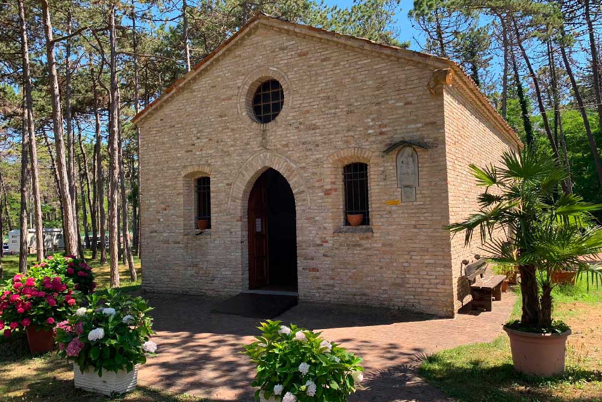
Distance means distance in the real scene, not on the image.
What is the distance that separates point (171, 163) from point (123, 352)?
24.9 ft

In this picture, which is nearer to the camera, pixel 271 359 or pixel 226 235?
pixel 271 359

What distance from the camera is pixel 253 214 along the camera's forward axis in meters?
11.2

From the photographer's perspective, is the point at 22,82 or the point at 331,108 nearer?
the point at 331,108

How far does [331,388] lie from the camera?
3.50 meters

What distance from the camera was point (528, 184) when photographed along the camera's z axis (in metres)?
5.46

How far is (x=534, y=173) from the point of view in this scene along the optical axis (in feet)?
17.6

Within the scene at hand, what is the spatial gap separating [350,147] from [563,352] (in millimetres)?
5584

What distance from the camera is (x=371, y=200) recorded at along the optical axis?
9.02 metres

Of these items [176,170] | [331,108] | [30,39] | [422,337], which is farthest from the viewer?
[30,39]

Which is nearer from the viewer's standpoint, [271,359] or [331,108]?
[271,359]

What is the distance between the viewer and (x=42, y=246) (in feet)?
56.2

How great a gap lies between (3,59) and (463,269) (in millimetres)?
19379

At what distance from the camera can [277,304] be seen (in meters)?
9.43

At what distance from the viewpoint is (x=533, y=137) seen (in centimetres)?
2673

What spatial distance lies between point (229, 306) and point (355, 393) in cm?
516

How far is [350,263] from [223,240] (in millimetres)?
3653

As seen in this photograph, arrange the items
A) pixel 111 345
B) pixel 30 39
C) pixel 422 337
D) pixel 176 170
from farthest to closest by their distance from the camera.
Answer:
1. pixel 30 39
2. pixel 176 170
3. pixel 422 337
4. pixel 111 345

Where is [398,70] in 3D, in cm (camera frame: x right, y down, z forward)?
(211, -284, 880)

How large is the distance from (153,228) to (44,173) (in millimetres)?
33614

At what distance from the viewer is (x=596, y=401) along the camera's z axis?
443 cm

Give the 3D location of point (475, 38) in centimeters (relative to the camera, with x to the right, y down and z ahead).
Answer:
(950, -883, 2208)

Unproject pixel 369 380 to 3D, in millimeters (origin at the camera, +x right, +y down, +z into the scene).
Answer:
(902, 2369, 5348)
